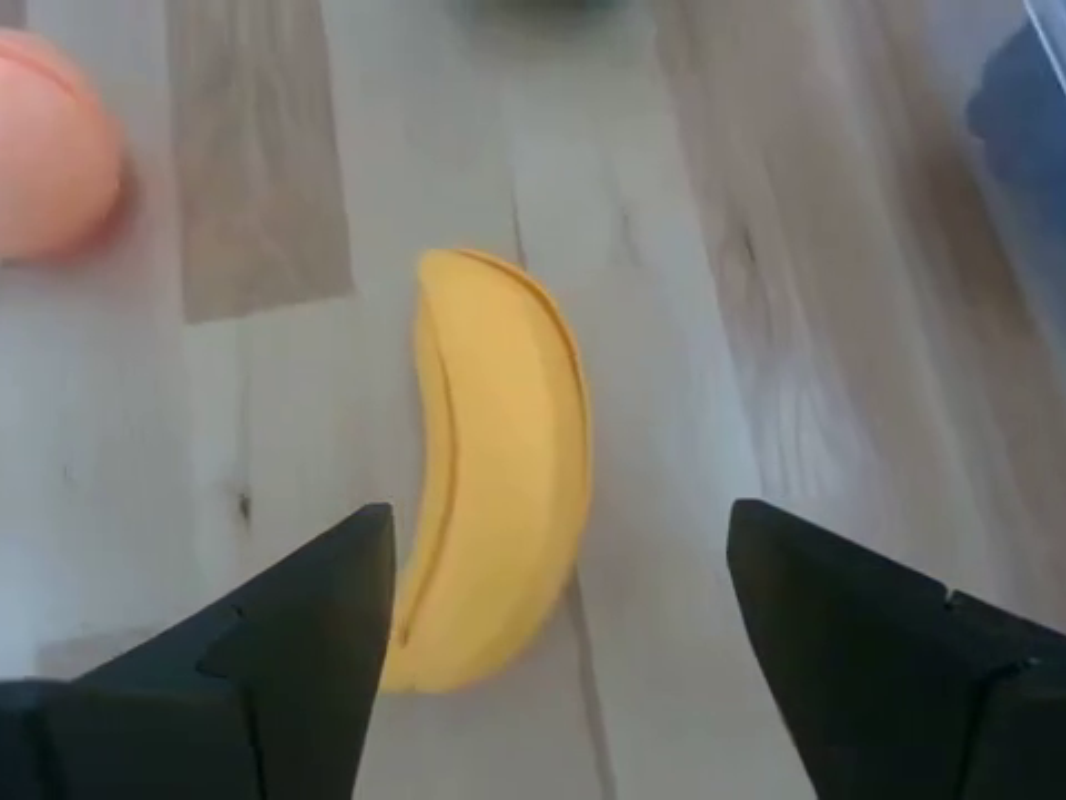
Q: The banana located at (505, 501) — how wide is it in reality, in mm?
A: 34 mm.
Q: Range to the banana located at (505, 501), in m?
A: 0.138 m.
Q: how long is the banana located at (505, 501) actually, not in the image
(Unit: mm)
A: 85 mm.
